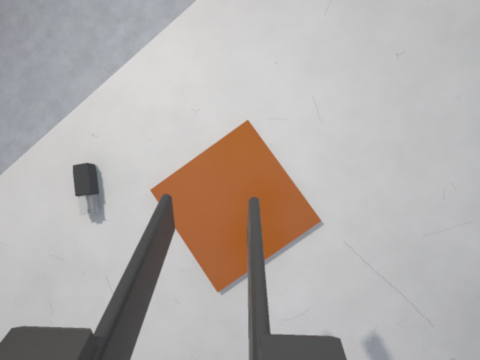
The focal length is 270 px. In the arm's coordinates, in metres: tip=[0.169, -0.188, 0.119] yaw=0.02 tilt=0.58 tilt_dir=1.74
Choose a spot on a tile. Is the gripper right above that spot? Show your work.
Tile: pixel (224, 201)
Where the gripper would land: (239, 205)
Gap right in the picture ≈ -0.011 m
Gap up in the picture ≈ 0.002 m
Picture right, in the arm's axes = (cos(yaw), sin(yaw)) = (cos(0.02), sin(0.02)) = (1.000, 0.020)
Picture up, in the arm's axes = (-sin(yaw), cos(yaw)) = (-0.020, 1.000)
Move = gap right × picture right + gap up × picture up = -0.011 × (1.000, 0.020) + 0.002 × (-0.020, 1.000) = (-0.011, 0.002) m
New position = tip + move = (0.169, -0.188) + (-0.011, 0.002) = (0.158, -0.186) m
Length of the move = √((-0.011)² + 0.002²) = 0.011 m
Lined up (within 0.02 m)? 0.011 < 0.02, so yes
